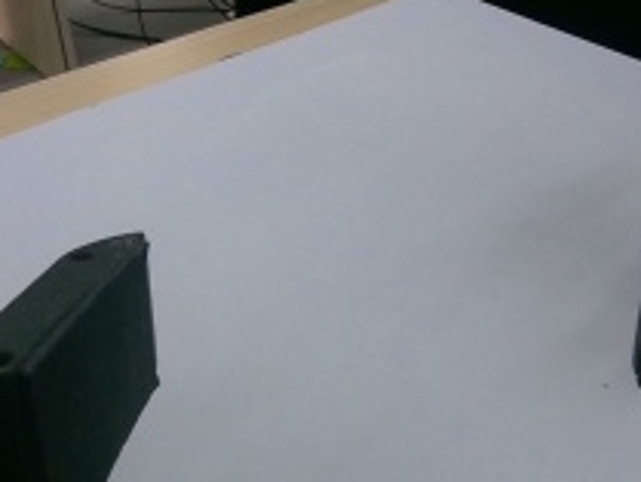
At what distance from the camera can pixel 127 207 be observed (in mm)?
383

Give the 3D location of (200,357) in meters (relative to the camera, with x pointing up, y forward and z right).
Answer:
(-0.052, 0.304, -0.054)

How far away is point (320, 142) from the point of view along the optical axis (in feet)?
1.449

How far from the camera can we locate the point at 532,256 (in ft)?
1.199

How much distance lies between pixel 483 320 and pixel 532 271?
0.164ft

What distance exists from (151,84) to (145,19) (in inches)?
63.75

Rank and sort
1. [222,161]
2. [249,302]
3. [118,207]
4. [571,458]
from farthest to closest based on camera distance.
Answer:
[222,161] > [118,207] > [249,302] > [571,458]

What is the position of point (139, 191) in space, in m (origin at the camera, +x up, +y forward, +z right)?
(0.029, 0.395, -0.107)

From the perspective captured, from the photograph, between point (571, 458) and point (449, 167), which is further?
point (449, 167)

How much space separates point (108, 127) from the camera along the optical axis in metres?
0.445

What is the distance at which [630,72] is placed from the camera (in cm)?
55.0

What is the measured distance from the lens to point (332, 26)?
583mm

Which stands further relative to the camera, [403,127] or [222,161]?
[403,127]

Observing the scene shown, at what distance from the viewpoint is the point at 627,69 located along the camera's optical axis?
0.553 m

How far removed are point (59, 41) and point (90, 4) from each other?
0.492m

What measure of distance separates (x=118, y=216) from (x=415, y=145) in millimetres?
197

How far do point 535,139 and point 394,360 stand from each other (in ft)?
0.751

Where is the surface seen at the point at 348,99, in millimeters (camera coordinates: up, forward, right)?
(104, 488, 21)

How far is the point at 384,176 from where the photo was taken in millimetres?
417

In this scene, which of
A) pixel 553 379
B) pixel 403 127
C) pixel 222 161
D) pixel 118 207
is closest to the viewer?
pixel 553 379

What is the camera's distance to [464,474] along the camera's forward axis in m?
0.265

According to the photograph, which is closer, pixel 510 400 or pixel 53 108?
pixel 510 400

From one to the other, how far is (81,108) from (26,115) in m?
0.038
